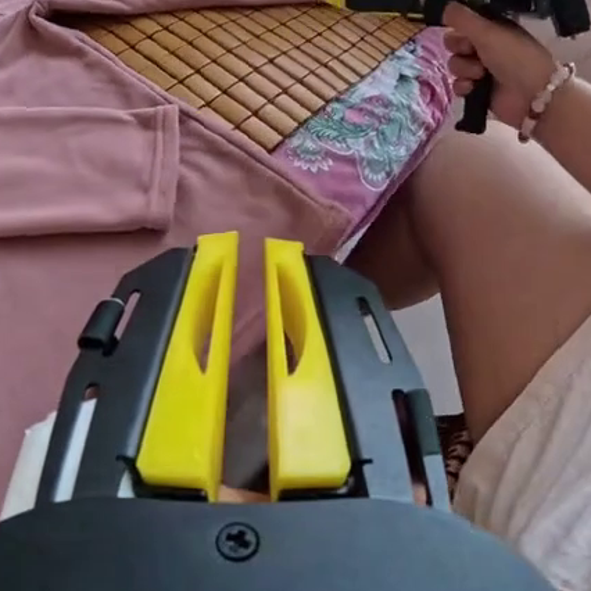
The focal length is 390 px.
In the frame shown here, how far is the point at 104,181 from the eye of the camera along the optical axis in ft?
0.776

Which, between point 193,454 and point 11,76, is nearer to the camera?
point 193,454

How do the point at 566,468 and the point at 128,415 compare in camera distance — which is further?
the point at 566,468

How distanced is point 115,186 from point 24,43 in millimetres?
201

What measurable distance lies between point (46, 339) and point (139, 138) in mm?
155

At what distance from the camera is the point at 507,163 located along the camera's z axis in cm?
31.7

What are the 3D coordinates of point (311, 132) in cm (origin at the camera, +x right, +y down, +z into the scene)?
(1.6, -14.1, 32.3)

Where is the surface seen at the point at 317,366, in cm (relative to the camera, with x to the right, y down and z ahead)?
(0.5, 1.5, 8.5)

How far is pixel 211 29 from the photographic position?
32.9cm

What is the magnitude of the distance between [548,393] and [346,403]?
230 mm

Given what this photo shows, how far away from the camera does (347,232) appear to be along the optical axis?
0.304 metres

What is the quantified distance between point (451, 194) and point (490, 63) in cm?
13.2

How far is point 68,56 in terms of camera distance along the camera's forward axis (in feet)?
0.858

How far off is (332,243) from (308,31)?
0.847 feet

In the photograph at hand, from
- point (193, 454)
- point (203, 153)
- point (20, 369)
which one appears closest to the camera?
point (193, 454)

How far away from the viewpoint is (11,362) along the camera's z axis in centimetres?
19.4

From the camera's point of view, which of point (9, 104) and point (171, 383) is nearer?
point (171, 383)

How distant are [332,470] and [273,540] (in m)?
0.018

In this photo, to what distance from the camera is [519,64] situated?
0.720 feet

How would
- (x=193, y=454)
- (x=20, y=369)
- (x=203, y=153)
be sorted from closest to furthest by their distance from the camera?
(x=193, y=454) → (x=20, y=369) → (x=203, y=153)

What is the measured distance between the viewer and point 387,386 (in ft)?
0.267

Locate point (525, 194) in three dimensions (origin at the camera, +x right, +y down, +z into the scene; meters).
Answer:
(0.197, -0.078, 0.296)

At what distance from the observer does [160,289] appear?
96mm
